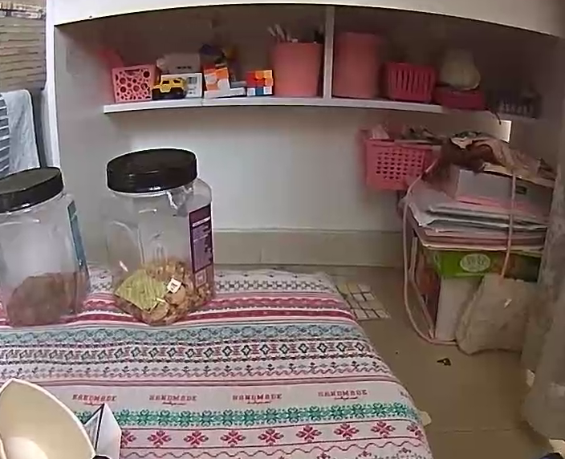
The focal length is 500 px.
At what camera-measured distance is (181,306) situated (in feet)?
1.71

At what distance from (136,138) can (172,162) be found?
0.81 metres

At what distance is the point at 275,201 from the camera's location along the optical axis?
1.30 m

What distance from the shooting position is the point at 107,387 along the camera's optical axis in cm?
40.3

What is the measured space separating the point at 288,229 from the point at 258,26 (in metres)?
0.53

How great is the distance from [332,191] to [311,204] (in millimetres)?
64

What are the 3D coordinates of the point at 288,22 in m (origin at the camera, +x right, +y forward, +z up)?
(0.004, 1.035, 0.462)

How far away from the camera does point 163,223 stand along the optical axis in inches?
18.96

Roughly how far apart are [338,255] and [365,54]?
1.776 ft

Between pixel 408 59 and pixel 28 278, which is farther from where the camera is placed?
pixel 408 59

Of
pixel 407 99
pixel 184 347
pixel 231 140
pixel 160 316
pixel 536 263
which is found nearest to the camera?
pixel 184 347

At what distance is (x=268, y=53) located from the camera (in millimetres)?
1089

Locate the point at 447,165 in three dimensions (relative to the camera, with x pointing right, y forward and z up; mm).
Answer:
(308, 902, 129)

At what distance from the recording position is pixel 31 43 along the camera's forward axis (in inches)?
40.52

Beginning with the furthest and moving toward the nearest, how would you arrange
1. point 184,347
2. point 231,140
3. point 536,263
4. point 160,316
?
1. point 231,140
2. point 536,263
3. point 160,316
4. point 184,347

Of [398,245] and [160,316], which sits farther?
[398,245]

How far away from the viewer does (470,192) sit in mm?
856

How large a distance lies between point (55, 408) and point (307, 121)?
1.06 m

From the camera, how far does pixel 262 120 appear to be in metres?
1.22

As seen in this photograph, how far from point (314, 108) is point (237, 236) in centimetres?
39.0

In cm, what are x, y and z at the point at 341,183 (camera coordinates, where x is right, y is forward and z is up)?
(15.0, 127.2, 12.1)

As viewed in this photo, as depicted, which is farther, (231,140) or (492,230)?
(231,140)

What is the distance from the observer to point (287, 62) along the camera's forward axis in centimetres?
103.4
